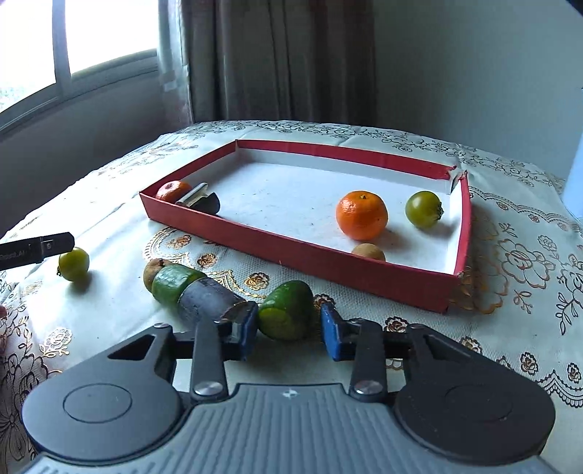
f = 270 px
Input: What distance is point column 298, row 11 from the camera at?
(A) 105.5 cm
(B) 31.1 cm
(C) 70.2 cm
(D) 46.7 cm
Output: C
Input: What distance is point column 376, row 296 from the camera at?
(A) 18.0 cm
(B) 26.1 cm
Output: A
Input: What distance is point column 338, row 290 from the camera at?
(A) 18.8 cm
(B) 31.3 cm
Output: A
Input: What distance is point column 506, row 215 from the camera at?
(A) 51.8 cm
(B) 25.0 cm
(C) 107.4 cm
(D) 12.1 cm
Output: B
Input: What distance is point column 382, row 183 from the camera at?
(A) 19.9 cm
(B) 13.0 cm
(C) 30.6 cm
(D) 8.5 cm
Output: C
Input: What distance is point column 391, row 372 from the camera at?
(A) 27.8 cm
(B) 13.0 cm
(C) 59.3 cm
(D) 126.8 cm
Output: B
